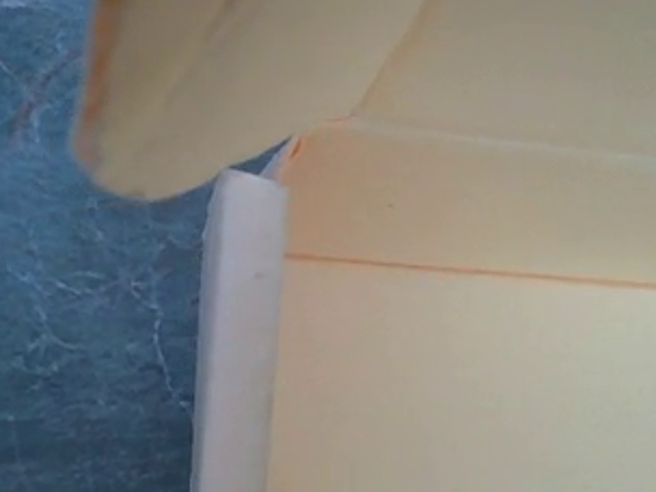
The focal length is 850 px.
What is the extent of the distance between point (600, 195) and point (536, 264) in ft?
0.057

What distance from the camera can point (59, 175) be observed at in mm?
131

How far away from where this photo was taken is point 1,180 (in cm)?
12.8

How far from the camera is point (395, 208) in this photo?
0.362ft

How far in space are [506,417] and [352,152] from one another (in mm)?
46

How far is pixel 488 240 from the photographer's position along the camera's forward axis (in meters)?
0.117

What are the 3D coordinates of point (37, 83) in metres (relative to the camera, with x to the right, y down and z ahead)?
(-0.046, -0.026, 0.131)

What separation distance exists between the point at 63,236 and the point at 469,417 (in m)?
0.067

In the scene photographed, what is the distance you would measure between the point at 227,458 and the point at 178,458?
7.0cm

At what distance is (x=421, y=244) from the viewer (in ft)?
0.385

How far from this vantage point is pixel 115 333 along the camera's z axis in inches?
5.16

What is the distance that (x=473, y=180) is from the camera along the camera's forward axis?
0.105 meters

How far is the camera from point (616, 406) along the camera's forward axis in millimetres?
126

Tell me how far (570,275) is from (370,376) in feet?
0.107

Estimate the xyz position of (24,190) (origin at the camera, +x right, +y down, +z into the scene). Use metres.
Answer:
(-0.048, -0.009, 0.129)

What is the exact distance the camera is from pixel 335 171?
0.339 ft

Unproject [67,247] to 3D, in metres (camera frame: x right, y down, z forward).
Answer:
(-0.041, 0.000, 0.130)
